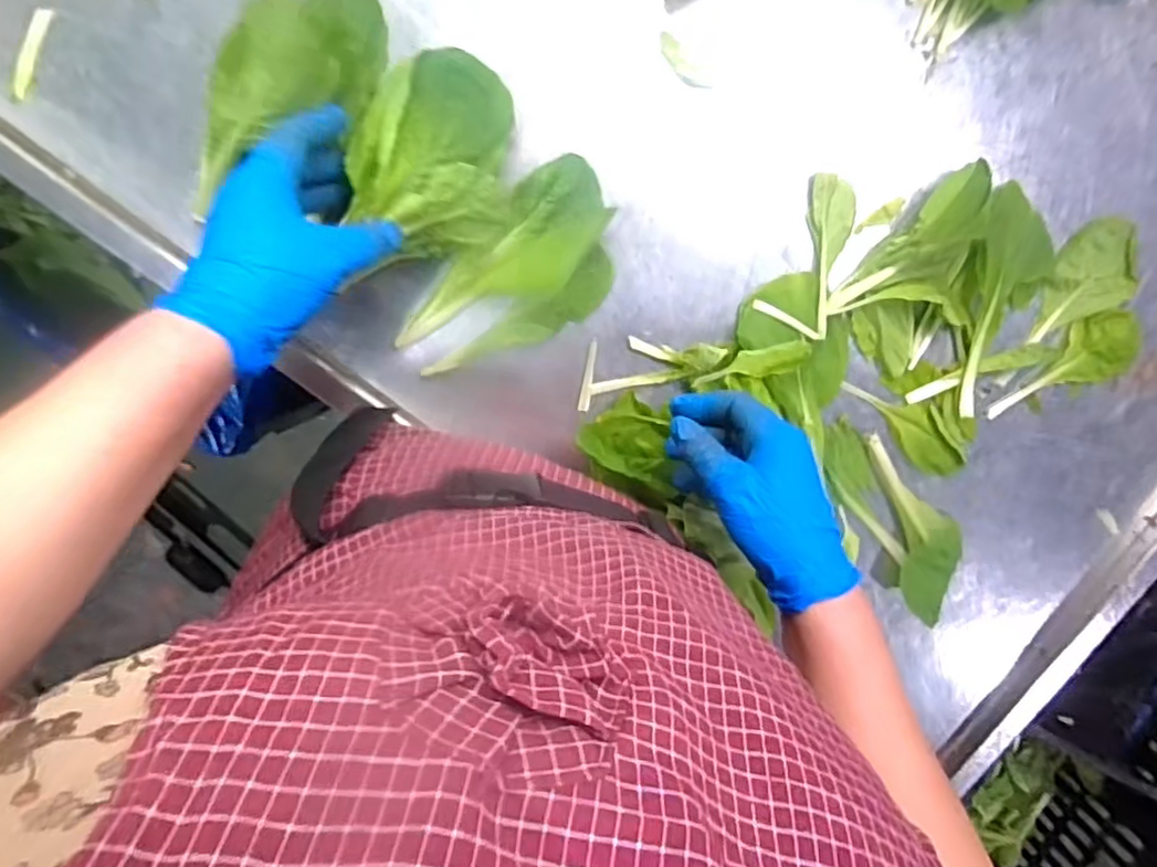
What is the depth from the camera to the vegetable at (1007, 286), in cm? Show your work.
Edge pixels: (1033, 206), (961, 415)
True size across the line of sight ~ 16.4 cm
Size in pixels = sqrt((1033 - 961)**2 + (415 - 206)**2) = 221 px
Focal length ~ 710 px
Depth = focal length * true size / size in pixels = 710 * 16.4 / 221 = 52.7 cm
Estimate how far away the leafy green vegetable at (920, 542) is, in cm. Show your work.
Edge pixels: (879, 438), (916, 618)
True size across the line of sight ~ 14.1 cm
Size in pixels = sqrt((916 - 879)**2 + (618 - 438)**2) = 184 px
Depth = focal length * true size / size in pixels = 710 * 14.1 / 184 = 54.4 cm
